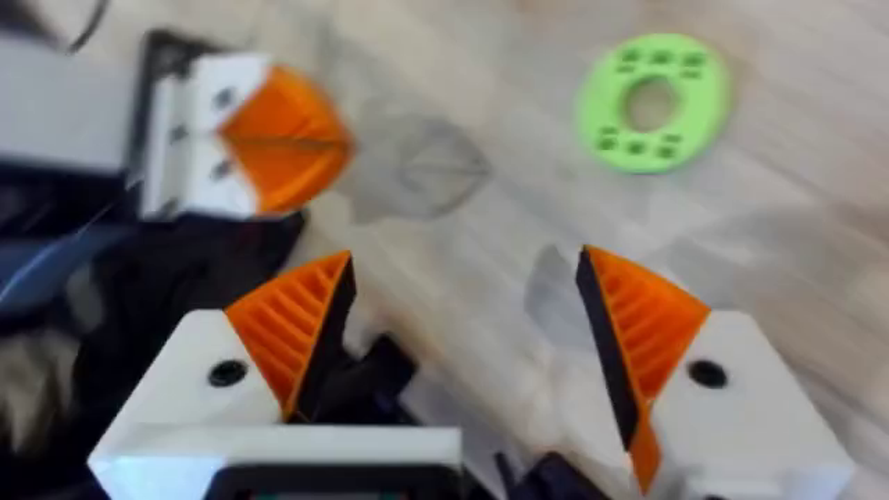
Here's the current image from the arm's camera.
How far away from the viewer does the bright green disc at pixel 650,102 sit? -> About 0.340 meters from the camera.
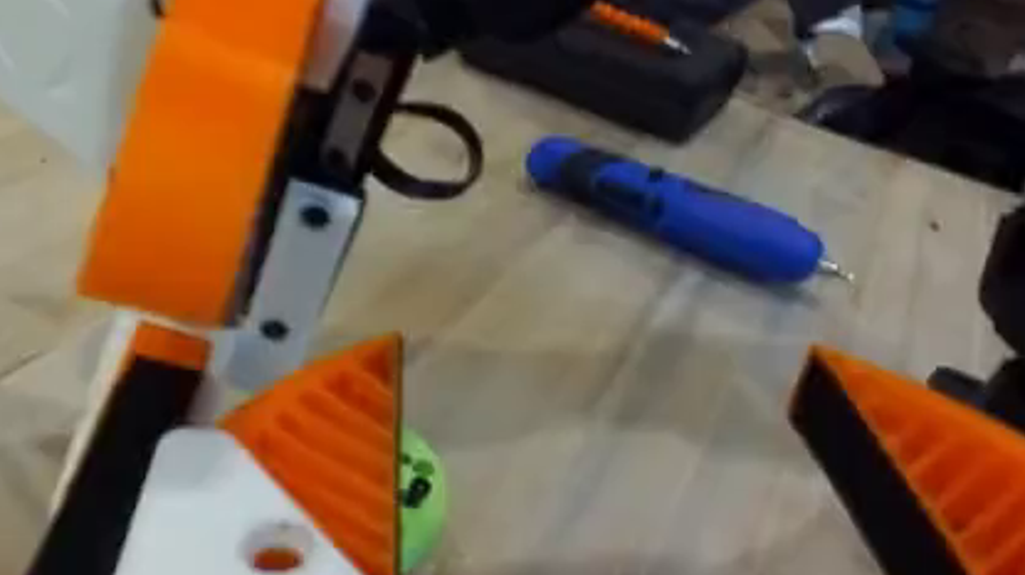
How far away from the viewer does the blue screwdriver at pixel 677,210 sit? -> About 0.595 meters from the camera.
